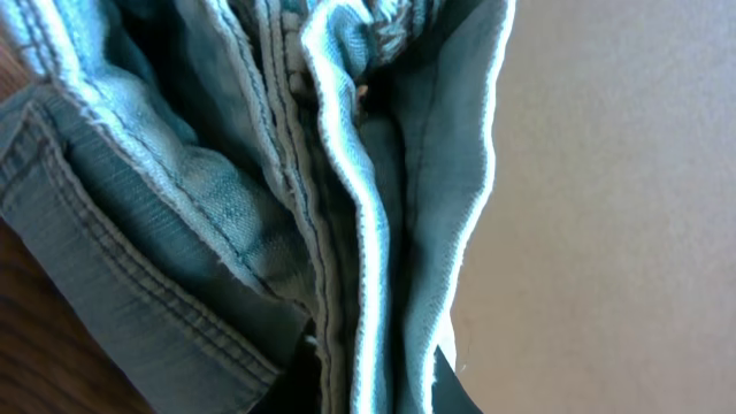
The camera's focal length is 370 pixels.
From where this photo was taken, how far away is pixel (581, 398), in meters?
0.522 m
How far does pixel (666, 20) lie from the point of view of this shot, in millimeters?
284 mm
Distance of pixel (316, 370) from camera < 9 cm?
yes
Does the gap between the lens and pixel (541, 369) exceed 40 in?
no
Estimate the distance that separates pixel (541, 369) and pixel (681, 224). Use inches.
10.2 in
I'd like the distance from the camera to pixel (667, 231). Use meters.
0.374 m
